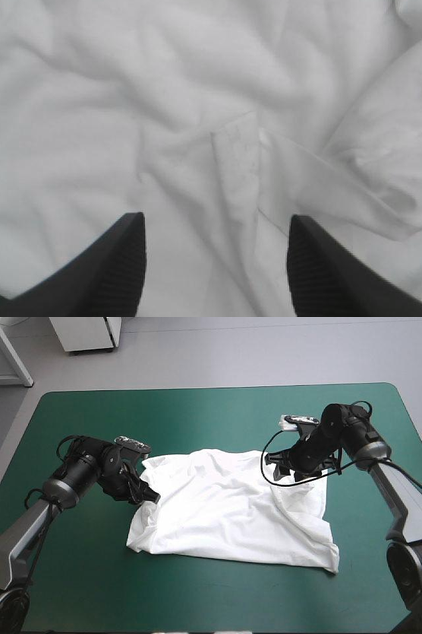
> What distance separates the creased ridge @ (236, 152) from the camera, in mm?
From where the picture was taken, the creased ridge @ (236, 152) is about 215 mm away.
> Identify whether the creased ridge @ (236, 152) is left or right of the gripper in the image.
Aligning the TCP with the creased ridge @ (236, 152) requires a shift to the right.
